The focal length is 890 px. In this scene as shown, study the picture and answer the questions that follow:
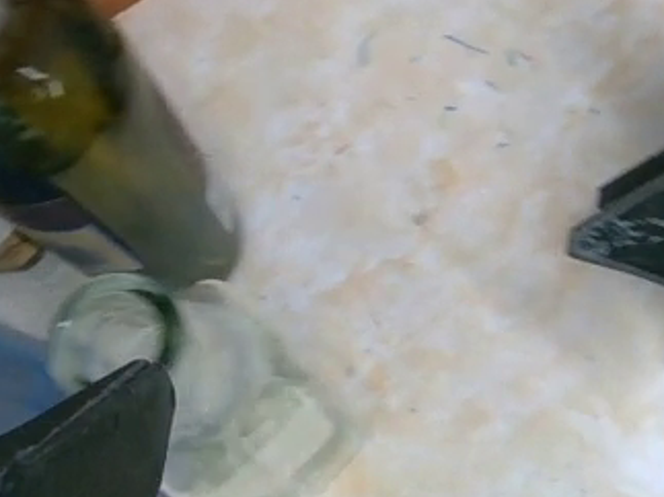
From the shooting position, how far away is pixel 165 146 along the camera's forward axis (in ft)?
1.081

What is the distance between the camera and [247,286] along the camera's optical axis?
1.505ft

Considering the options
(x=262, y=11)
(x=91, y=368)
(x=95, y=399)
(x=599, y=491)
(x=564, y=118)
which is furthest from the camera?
(x=262, y=11)

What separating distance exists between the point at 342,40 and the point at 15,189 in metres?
0.250

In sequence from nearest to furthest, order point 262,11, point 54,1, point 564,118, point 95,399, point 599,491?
1. point 95,399
2. point 54,1
3. point 599,491
4. point 564,118
5. point 262,11

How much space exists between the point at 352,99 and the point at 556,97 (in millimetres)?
109

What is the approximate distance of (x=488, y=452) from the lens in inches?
16.58

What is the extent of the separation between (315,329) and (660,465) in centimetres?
18.1

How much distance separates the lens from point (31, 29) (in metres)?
0.268

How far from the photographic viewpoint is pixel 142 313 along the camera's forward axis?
19.1 cm

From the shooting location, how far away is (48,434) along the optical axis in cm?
11.1

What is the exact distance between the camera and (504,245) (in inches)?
17.69

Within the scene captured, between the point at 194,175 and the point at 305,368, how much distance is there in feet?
0.414

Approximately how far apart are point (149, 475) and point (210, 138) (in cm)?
36.0

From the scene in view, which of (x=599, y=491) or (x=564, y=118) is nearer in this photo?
(x=599, y=491)

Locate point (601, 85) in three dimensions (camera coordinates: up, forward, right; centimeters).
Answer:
(8.8, 46.8, 14.5)

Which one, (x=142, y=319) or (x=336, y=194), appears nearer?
(x=142, y=319)

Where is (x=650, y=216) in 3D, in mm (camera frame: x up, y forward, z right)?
(12, 325, 120)

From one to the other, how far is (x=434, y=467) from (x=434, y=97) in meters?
0.194

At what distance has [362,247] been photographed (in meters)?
0.458

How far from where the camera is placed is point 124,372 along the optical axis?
0.455ft

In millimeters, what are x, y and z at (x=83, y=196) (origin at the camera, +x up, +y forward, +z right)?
(17, 303, -81)

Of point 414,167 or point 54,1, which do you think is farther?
point 414,167
